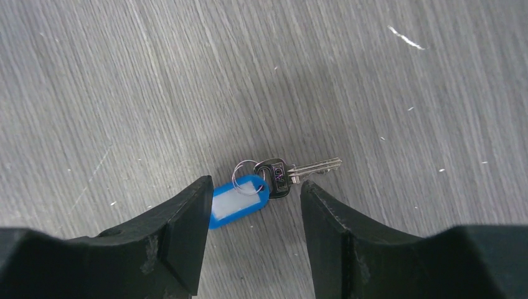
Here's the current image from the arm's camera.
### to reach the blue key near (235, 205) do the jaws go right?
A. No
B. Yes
A.

